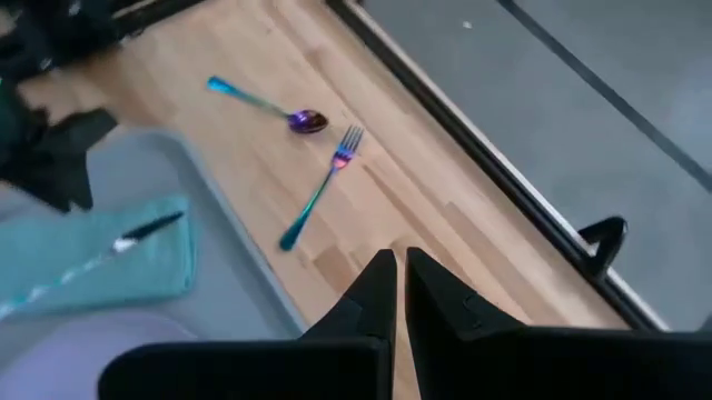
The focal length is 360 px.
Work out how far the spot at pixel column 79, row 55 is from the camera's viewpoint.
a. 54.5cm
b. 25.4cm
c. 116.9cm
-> a.
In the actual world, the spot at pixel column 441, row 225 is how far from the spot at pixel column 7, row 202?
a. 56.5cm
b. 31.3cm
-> a.
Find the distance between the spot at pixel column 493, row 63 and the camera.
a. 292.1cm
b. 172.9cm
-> b.
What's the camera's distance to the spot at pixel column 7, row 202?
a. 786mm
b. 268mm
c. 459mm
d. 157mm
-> c.
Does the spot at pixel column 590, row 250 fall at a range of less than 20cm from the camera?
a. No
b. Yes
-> a.
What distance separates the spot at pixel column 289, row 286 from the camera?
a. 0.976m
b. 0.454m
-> b.
